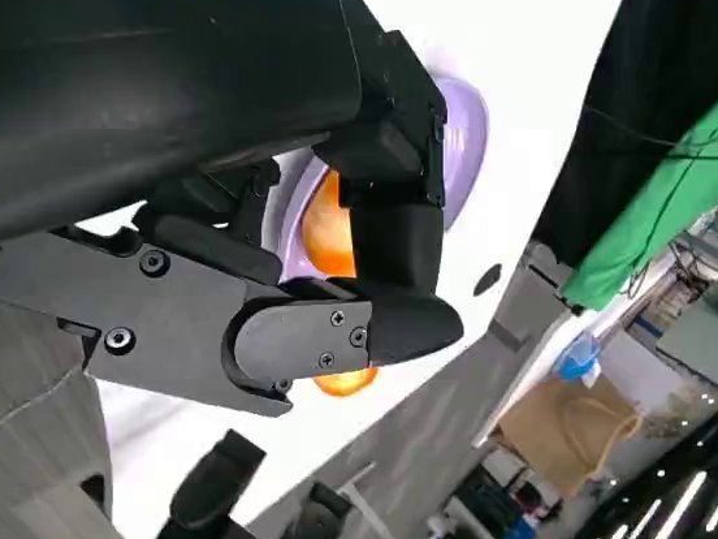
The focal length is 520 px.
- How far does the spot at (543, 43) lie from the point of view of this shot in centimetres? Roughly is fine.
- approximately 42 cm
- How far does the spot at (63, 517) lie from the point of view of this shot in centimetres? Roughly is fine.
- approximately 155 cm
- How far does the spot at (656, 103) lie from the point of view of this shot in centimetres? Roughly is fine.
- approximately 69 cm
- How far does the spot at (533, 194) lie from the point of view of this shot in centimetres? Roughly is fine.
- approximately 64 cm
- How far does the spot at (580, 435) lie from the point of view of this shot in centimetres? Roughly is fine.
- approximately 128 cm
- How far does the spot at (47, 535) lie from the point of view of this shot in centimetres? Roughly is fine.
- approximately 155 cm
